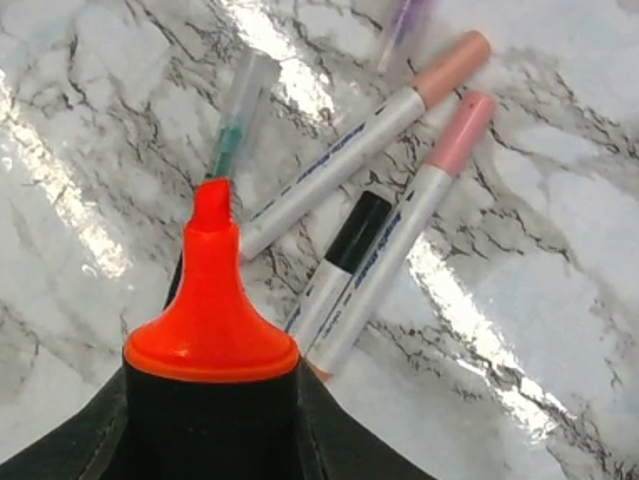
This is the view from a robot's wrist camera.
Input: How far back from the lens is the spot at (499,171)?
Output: Looks like 0.255 m.
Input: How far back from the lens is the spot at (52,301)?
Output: Looks like 0.259 m.
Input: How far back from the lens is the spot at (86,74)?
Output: Looks like 0.255 m.
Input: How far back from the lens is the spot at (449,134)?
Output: Looks like 0.247 m.
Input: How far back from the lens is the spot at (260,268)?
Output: Looks like 0.258 m.
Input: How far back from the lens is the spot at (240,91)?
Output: Looks like 0.248 m.
